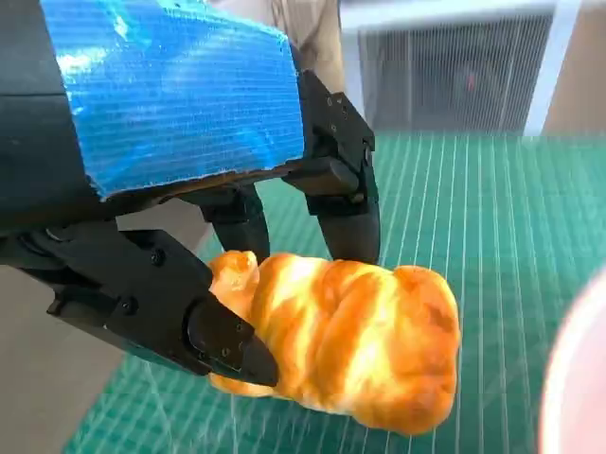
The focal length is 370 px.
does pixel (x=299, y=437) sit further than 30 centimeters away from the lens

nope

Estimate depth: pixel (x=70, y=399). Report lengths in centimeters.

Close to 20.8 centimeters.

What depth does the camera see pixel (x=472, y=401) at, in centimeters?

17.7 centimeters from the camera.

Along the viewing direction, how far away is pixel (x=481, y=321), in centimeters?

Maybe 20.7 centimeters.

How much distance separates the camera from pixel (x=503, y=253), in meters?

It's roughly 0.240 meters from the lens.

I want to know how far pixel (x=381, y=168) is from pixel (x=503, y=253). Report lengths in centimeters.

Looks like 12.9 centimeters.

